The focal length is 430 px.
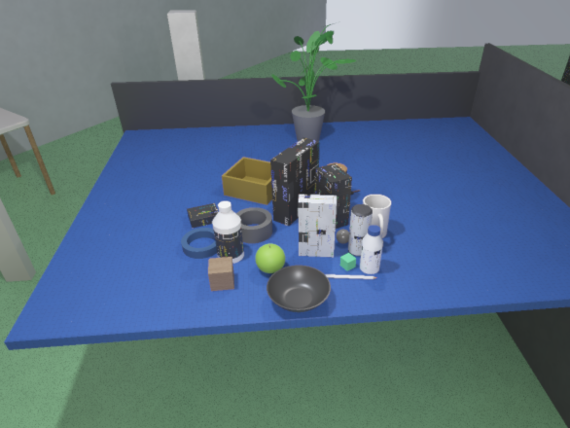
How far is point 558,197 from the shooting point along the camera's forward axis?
133.5 centimetres

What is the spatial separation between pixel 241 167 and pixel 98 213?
46.3 centimetres

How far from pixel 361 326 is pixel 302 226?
80.5cm

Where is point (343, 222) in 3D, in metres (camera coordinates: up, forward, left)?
(-0.024, 1.225, -0.169)

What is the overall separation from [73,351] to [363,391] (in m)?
1.095

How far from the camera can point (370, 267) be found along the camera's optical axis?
3.452 ft

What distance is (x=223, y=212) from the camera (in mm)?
1049

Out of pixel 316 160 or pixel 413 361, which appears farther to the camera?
pixel 413 361

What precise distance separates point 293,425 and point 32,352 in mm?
1034

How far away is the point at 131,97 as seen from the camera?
5.778 ft

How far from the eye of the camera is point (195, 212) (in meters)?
1.263

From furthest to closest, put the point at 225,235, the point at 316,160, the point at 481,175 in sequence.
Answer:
the point at 481,175, the point at 316,160, the point at 225,235

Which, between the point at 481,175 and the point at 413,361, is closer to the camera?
the point at 481,175

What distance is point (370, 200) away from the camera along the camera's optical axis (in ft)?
3.906

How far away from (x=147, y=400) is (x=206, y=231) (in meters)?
0.700

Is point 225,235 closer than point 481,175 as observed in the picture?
Yes

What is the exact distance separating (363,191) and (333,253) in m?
0.355

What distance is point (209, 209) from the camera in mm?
1274

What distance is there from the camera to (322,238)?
1092mm

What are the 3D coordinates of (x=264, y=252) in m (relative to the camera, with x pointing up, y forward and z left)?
(-0.094, 1.044, 0.051)

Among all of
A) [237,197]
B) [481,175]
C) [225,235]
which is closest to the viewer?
[225,235]

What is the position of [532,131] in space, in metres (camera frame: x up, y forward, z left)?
(0.283, 1.456, -0.852)

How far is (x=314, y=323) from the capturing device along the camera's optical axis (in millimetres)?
961
